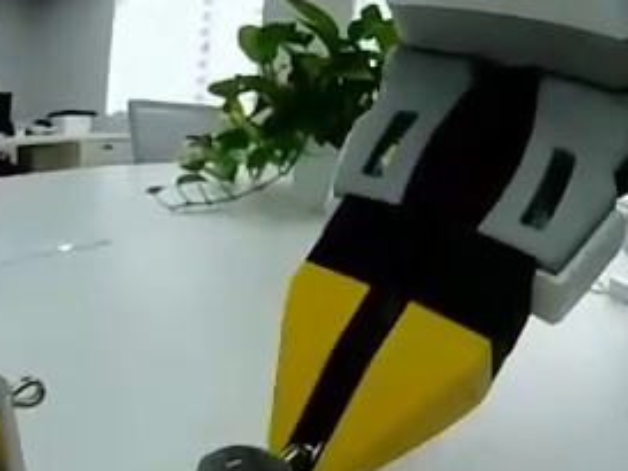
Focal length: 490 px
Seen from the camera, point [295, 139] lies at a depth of 70.9 cm.
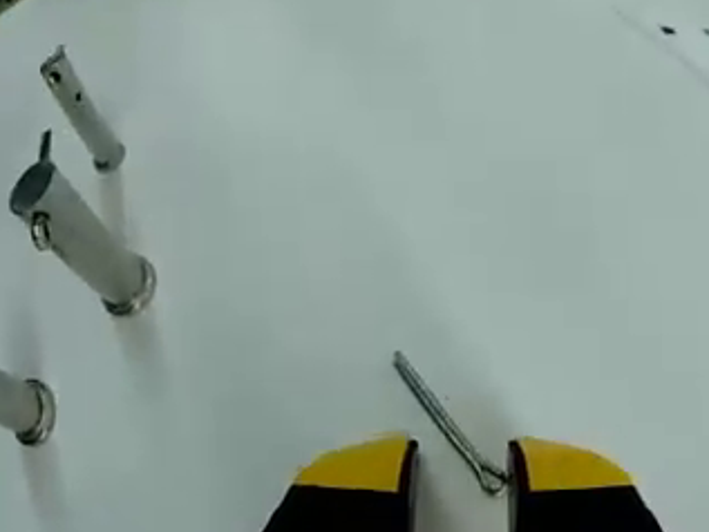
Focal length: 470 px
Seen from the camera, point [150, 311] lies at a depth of 16.6 cm.
